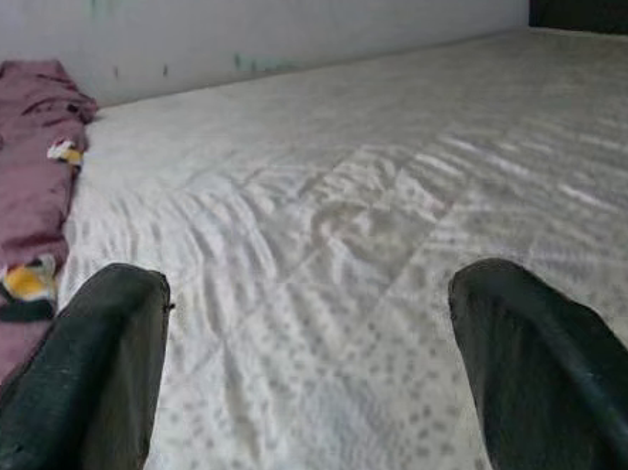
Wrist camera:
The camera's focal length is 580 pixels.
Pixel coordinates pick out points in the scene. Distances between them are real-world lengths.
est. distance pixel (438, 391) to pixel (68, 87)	1176 millimetres
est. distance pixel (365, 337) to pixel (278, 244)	189 millimetres
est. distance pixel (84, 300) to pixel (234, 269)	476 millimetres
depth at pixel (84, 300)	79 millimetres
